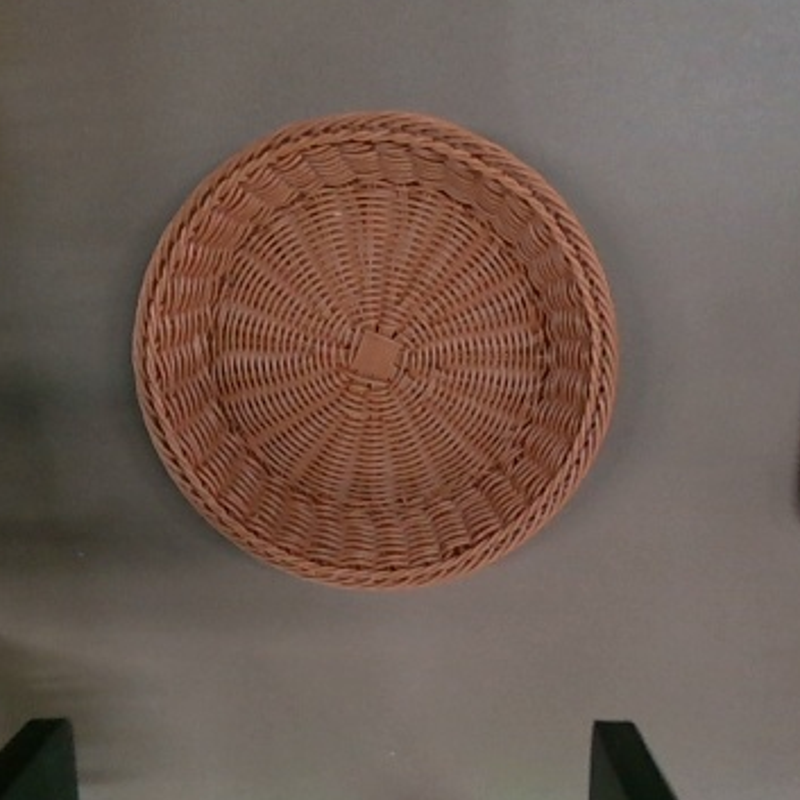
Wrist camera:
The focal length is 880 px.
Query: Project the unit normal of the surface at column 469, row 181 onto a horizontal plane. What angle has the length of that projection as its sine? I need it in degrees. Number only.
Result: 62
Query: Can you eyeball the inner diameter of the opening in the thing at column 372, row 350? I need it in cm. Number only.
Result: 27.4
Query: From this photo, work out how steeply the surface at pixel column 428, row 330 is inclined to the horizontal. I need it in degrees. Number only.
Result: 2
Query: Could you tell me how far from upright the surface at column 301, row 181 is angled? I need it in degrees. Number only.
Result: 35
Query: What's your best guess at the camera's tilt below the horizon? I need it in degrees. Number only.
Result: 76
